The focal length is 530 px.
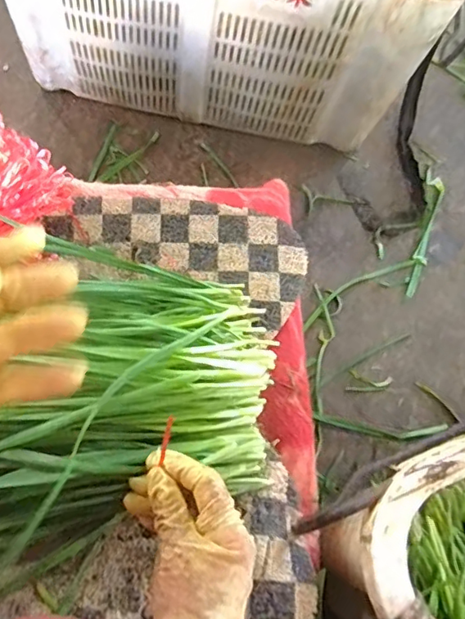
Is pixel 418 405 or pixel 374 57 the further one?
pixel 418 405

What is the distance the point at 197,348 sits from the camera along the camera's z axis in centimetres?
40.7

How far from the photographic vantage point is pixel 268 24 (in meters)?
0.687

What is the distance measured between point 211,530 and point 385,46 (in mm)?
639

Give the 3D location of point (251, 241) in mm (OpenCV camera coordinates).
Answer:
(16, -69, 531)

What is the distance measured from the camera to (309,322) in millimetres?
812

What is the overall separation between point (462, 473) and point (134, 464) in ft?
0.744

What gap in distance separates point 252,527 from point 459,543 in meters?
0.226

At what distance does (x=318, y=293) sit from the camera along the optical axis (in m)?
0.828

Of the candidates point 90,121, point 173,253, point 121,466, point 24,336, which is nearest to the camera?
point 24,336

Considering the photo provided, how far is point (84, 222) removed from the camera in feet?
1.670

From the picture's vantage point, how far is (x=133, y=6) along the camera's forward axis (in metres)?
0.685

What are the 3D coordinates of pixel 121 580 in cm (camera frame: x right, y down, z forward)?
(-9.0, 21.3, 42.7)

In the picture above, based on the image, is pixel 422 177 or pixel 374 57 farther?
pixel 422 177

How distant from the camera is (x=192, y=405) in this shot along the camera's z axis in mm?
394

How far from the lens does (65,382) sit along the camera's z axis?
26.9cm

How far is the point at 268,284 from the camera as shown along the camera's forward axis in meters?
0.523

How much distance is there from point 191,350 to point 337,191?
1.928 feet

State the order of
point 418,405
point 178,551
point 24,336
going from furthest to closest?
point 418,405 > point 178,551 > point 24,336

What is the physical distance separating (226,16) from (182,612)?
0.667 metres

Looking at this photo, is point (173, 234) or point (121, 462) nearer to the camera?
point (121, 462)

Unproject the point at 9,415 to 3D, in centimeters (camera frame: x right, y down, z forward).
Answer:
(-16.3, 7.8, 37.3)

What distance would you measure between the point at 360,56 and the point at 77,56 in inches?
16.78
